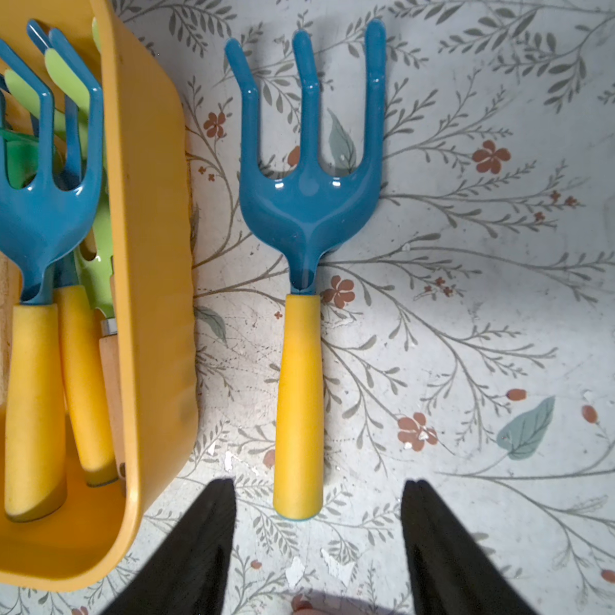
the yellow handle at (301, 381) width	0.9 inches.
